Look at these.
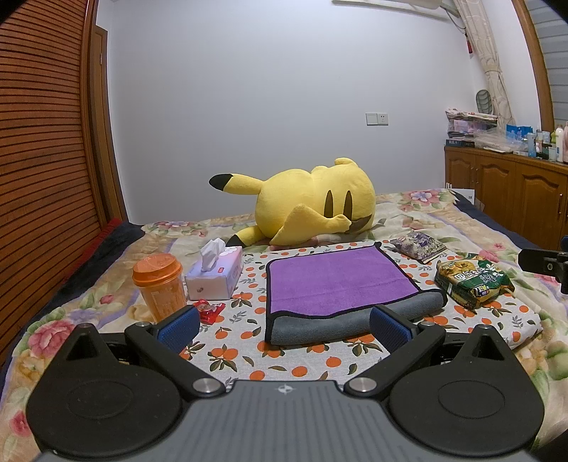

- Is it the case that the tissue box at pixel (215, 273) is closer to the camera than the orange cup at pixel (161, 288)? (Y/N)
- N
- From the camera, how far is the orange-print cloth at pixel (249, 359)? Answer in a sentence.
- From the lens, the orange-print cloth at pixel (249, 359) is about 0.36 metres away.
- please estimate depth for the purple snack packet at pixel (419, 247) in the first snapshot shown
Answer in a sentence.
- From the lens, the purple snack packet at pixel (419, 247) in the first snapshot shown is about 0.59 metres away.
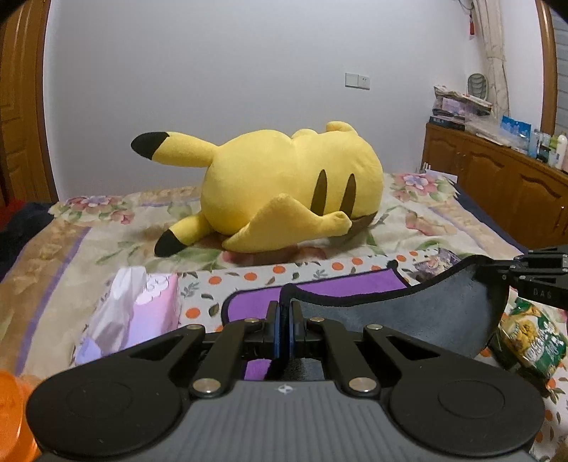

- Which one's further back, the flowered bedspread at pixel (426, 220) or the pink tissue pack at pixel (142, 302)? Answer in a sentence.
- Between the pink tissue pack at pixel (142, 302) and the flowered bedspread at pixel (426, 220), the one that lies farther from the camera is the flowered bedspread.
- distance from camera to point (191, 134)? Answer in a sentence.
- Looking through the camera, point (191, 134) is about 1.34 metres away.
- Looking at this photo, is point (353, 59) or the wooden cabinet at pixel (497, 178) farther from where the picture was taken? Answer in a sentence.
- Depth comparison of point (353, 59) and the wooden cabinet at pixel (497, 178): the farther is point (353, 59).
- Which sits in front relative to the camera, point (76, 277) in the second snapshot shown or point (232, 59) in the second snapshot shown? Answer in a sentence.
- Of point (76, 277) in the second snapshot shown and point (232, 59) in the second snapshot shown, the one in front from the camera's view is point (76, 277) in the second snapshot shown.
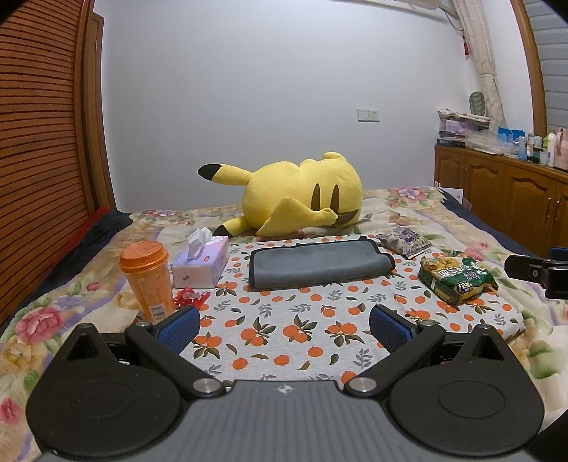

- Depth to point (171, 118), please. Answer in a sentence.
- Point (171, 118) lies at roughly 1.59 metres from the camera.
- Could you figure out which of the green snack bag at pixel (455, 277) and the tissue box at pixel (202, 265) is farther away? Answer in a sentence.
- Of the green snack bag at pixel (455, 277) and the tissue box at pixel (202, 265), the one sitting further away is the tissue box.
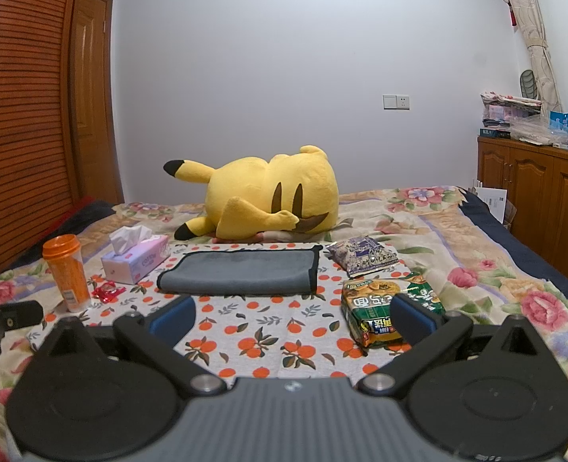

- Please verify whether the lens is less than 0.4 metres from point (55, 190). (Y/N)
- N
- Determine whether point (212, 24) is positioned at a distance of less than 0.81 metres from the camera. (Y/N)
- N
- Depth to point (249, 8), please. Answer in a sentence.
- From the viewpoint of this photo, point (249, 8) is 1.51 metres away.
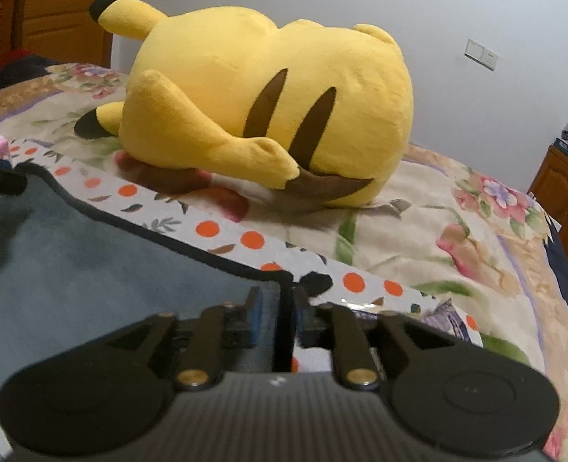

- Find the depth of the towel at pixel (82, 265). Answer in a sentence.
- In camera coordinates, the towel at pixel (82, 265) has a depth of 0.17 metres.
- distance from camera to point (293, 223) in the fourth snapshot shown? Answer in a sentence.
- Seen from the camera, point (293, 223) in the fourth snapshot shown lies at a depth of 0.76 metres.
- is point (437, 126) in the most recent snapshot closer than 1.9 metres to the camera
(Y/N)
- Y
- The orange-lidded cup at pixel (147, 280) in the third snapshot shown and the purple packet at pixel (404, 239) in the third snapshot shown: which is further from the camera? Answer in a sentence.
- Of the orange-lidded cup at pixel (147, 280) in the third snapshot shown and the purple packet at pixel (404, 239) in the third snapshot shown, the camera is farther from the purple packet.
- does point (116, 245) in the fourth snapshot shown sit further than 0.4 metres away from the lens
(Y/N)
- Y
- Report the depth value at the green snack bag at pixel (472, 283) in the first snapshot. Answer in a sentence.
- The green snack bag at pixel (472, 283) in the first snapshot is at a depth of 0.39 metres.
